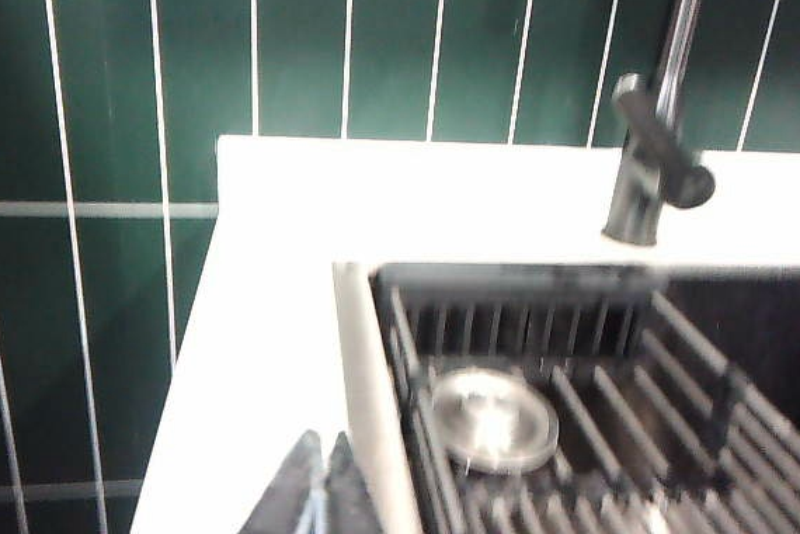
To push the round metal strainer away from the lever, which side of the round metal strainer does my hand go on, right or left, from the camera's view?
Answer:
Right.
Is the gripper's right side, from the camera's view, the side facing the faucet?
Answer:
Yes.
Which is nearer to bumping into the bottom border of the picture: the faucet or the round metal strainer?
Answer:
The round metal strainer.
If you push the faucet toward the centre of the photo, on which side of it are you, left or right?
Answer:
Right.
